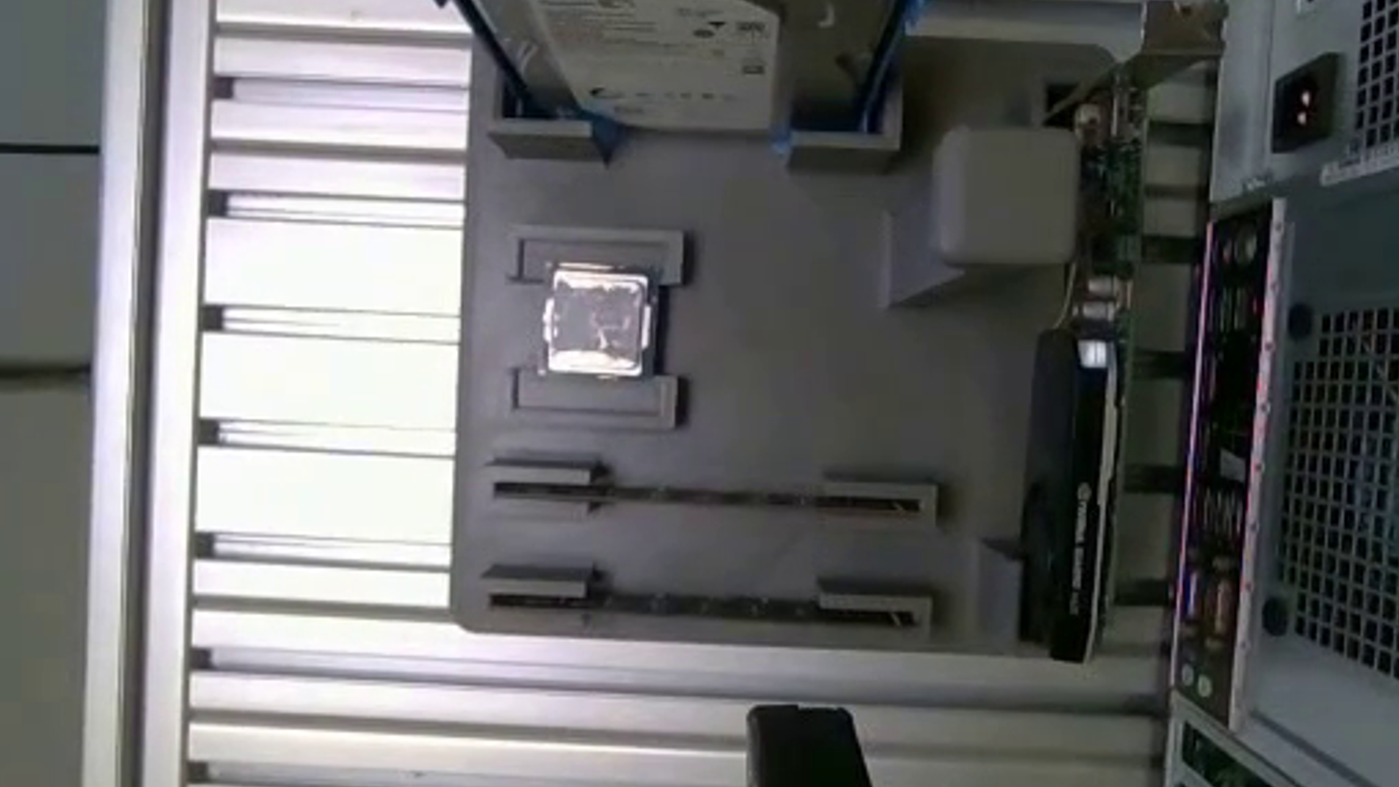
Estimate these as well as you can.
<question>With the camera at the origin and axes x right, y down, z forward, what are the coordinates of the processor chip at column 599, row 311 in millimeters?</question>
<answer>(-41, -31, 350)</answer>
